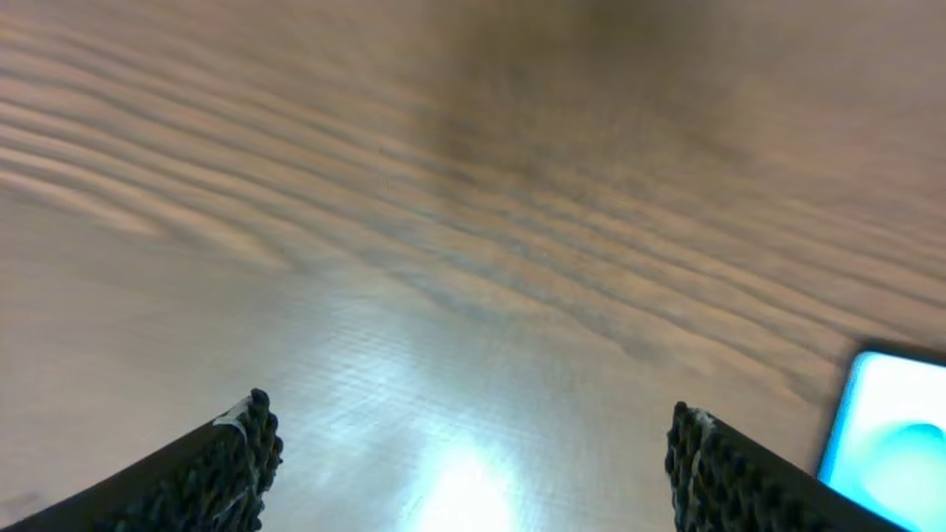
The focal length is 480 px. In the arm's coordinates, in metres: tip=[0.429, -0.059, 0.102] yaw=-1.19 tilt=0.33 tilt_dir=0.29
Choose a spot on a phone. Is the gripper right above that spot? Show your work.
Phone: at (881, 466)
Spot straight below the gripper: (466, 304)
Offset right in the image ≈ 0.195 m
Offset up in the image ≈ -0.074 m
Image right, in the arm's axes = (cos(yaw), sin(yaw)) = (cos(-1.19), sin(-1.19)) = (0.372, -0.928)
Image up, in the arm's axes = (-sin(yaw), cos(yaw)) = (0.928, 0.372)
Move = offset right · image right + offset up · image up = 0.195 · (0.372, -0.928) + (-0.074) · (0.928, 0.372) = (0.004, -0.208) m
New position = tip + move = (0.429, -0.059) + (0.004, -0.208) = (0.433, -0.267) m
Length of the move = √(0.004² + (-0.208)²) = 0.208 m
Lined up (within 0.02 m)? 0.208 ≥ 0.02, so no
